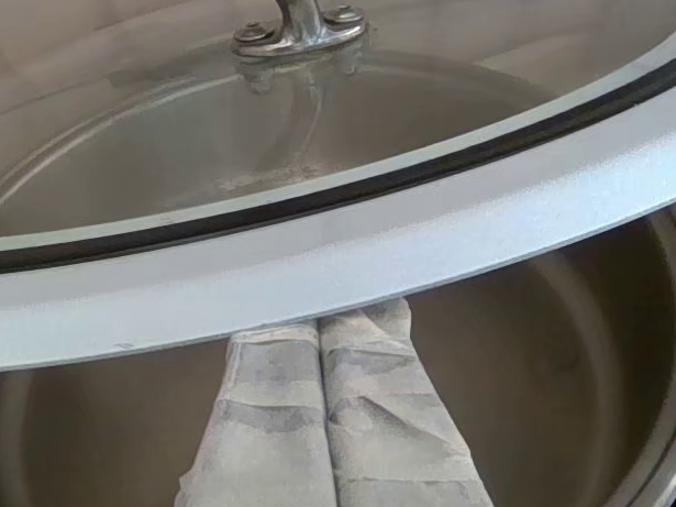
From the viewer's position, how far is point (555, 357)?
1.077ft

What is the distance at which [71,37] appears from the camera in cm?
41.7

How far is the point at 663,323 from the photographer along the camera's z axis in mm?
282

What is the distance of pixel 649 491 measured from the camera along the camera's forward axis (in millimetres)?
221

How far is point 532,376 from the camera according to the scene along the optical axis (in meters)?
0.33

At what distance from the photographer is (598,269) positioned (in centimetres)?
32.3

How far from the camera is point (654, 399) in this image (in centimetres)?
26.3

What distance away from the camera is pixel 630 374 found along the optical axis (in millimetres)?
287
